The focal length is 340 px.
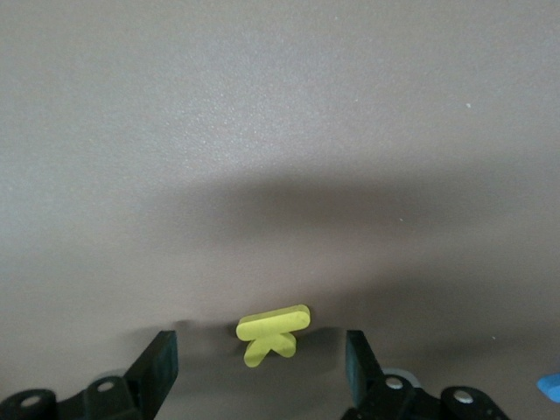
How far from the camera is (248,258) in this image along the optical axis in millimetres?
154

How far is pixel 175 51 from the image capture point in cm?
14.1

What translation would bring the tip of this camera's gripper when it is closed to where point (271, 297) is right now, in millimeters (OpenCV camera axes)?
(5, -23, -7)

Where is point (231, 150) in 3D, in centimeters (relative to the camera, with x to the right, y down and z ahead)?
(-2.2, -2.7, 14.7)

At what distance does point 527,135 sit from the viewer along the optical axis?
141mm

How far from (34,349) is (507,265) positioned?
22.8 centimetres

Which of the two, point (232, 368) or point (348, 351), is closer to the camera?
point (348, 351)

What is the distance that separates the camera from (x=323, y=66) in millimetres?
140

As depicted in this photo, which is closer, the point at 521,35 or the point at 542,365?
the point at 521,35

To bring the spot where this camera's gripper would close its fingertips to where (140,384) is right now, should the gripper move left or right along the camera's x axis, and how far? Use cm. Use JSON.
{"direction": "left", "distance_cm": 3.9}

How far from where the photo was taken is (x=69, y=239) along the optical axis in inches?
6.15

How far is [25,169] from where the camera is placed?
15.2 cm

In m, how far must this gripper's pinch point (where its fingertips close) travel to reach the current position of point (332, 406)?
0.05

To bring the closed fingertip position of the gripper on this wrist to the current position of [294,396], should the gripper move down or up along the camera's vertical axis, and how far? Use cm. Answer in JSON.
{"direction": "down", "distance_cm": 2.7}

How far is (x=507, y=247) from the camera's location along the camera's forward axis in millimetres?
149

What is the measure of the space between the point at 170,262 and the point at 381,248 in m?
0.10

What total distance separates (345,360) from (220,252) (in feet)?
0.26

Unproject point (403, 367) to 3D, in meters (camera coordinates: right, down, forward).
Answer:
(0.057, 0.073, 0.160)

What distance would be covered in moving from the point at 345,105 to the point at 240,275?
8.8 cm

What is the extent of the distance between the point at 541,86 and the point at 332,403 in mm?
168

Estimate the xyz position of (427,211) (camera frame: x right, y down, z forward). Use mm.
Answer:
(63, -1, 147)

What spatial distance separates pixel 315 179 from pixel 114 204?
0.09m

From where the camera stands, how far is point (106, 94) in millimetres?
145

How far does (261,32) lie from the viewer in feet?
0.45
